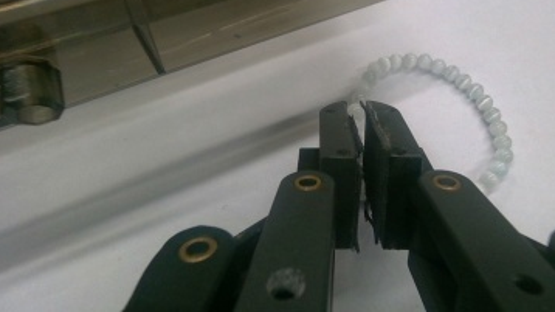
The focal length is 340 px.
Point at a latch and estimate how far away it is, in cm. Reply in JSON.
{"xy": [25, 86], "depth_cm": 6.5}
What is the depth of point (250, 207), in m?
0.105
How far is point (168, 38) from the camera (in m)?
0.080
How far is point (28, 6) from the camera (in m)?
0.060
